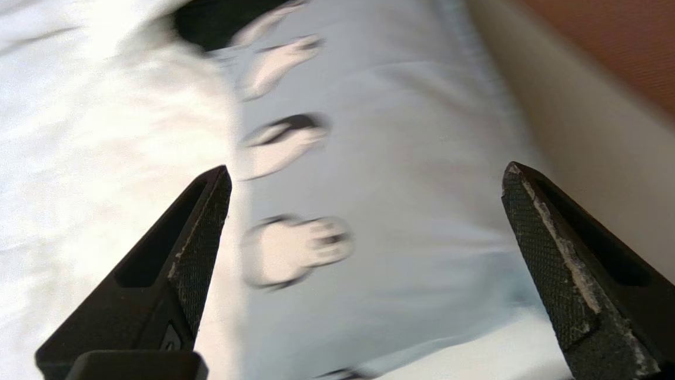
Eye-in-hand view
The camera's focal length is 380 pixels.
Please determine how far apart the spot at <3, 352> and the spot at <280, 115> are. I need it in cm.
52.6 cm.
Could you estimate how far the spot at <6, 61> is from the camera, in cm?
94.9 cm.
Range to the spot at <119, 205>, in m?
0.615 m.
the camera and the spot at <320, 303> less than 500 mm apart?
Yes.
